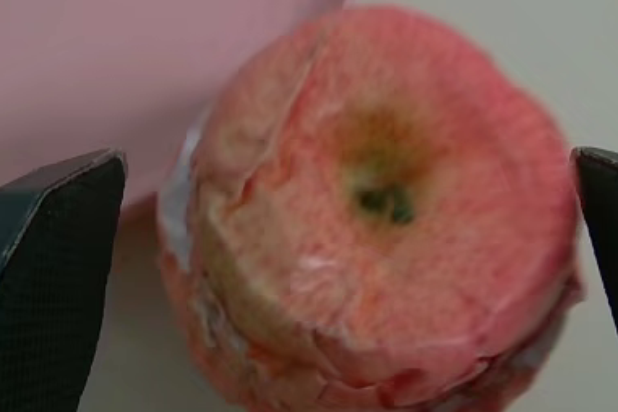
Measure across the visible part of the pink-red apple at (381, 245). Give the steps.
Actual span ≈ 5.8 cm
Edge pixels: (209, 112), (537, 367)
Span in the image = √((537 − 209)² + (367 − 112)²) = 415 px
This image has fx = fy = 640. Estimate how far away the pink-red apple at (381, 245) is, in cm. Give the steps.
Distance from the camera = focal length × actual span / span in the image = 640 × 5.8 / 415 = 8.9 cm
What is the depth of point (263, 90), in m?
0.094
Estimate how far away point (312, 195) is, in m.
0.086
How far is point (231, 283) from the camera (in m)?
0.082
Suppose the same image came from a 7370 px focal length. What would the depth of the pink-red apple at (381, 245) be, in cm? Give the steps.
Distance from the camera = focal length × actual span / span in the image = 7370 × 5.8 / 415 = 103.0 cm
